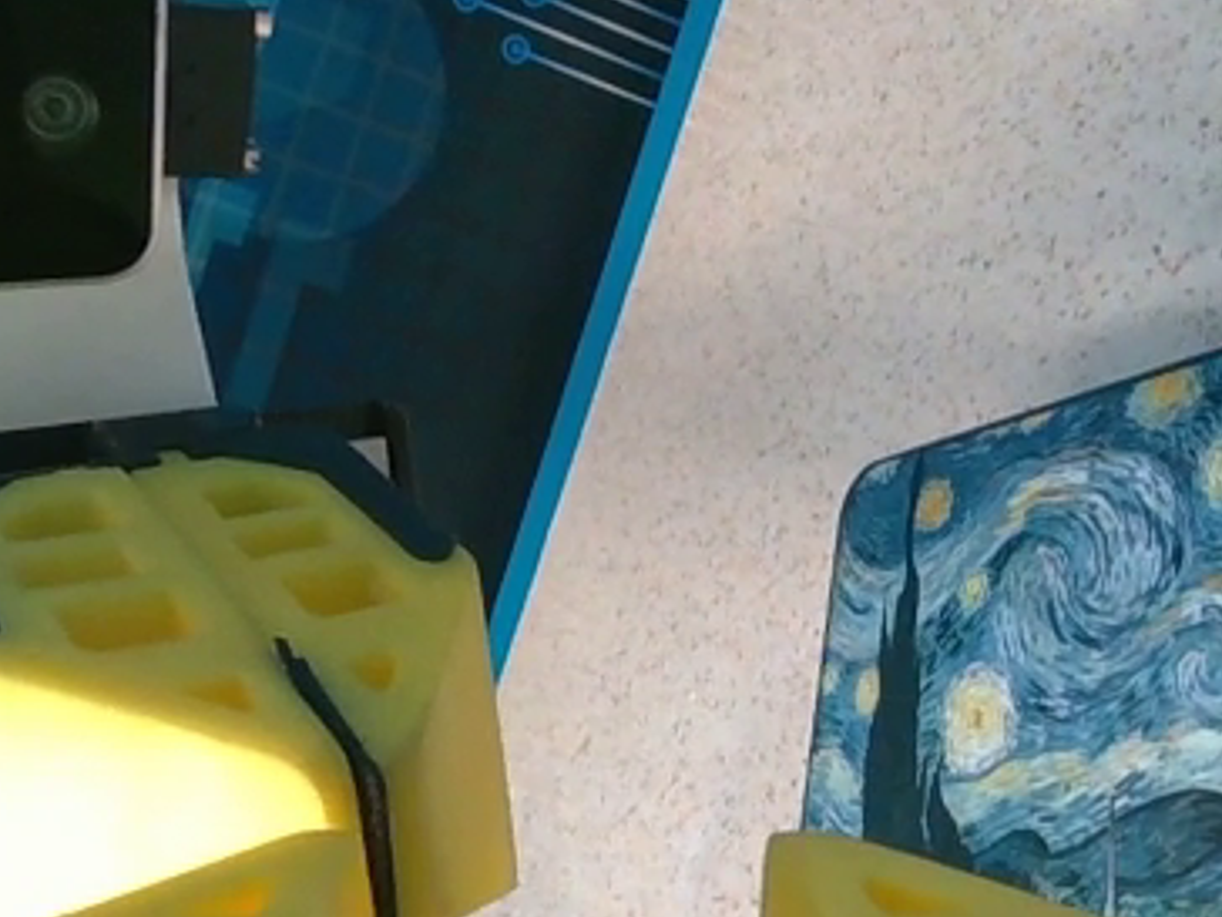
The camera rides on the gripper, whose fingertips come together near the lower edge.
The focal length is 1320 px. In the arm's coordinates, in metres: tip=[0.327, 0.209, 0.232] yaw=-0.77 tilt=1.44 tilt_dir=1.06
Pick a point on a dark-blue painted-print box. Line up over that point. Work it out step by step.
Dark-blue painted-print box: at (1220, 653)
Spot straight below the gripper: right of the image
Offset right in the image ≈ -0.035 m
Offset up in the image ≈ 0.090 m
Image right, in the arm's axes = (cos(yaw), sin(yaw)) = (cos(-0.77), sin(-0.77)) = (0.718, -0.696)
Image up, in the arm's axes = (-sin(yaw), cos(yaw)) = (0.696, 0.718)
Move = offset right × image right + offset up × image up = -0.035 × (0.718, -0.696) + 0.090 × (0.696, 0.718) = (0.038, 0.089) m
New position = tip + move = (0.327, 0.209) + (0.038, 0.089) = (0.365, 0.298) m
Distance to move = √(0.038² + 0.089²) = 0.097 m
Lined up already (within 0.02 m)? 0.097 ≥ 0.02, so no
